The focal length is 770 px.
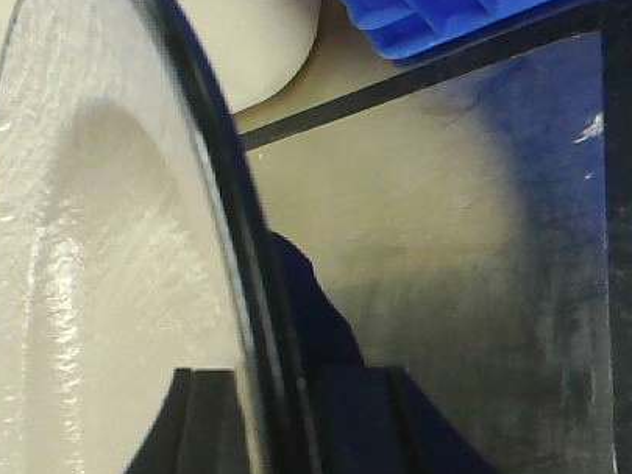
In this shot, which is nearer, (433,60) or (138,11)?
(138,11)

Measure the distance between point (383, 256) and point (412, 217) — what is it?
0.023m

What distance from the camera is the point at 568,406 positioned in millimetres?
283

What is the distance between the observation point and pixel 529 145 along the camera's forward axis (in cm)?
33.9

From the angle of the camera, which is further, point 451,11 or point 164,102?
point 451,11

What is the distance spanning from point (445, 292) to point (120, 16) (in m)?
0.230

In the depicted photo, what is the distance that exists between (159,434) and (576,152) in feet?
0.873

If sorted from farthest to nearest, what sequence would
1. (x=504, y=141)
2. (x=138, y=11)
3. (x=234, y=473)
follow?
1. (x=504, y=141)
2. (x=138, y=11)
3. (x=234, y=473)

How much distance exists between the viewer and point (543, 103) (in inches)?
13.52

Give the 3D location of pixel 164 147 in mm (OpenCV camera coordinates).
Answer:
(-30, -18, 150)

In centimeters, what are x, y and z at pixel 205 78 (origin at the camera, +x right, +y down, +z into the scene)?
(-1.6, -2.2, 10.8)

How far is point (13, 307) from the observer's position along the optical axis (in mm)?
238

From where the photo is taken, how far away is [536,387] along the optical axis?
29.3cm

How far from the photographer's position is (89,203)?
20.6 centimetres

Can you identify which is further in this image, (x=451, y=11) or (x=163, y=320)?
(x=451, y=11)

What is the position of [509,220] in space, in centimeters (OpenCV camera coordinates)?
(8.2, -0.7, 33.0)

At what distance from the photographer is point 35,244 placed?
230 mm

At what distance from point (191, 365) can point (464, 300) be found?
18.8 centimetres

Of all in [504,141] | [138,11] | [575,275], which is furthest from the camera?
[504,141]

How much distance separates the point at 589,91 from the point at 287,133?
184 mm

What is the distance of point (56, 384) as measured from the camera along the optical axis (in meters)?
0.231

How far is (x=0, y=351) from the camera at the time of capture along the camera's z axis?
0.241 metres

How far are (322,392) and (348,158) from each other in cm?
32.0
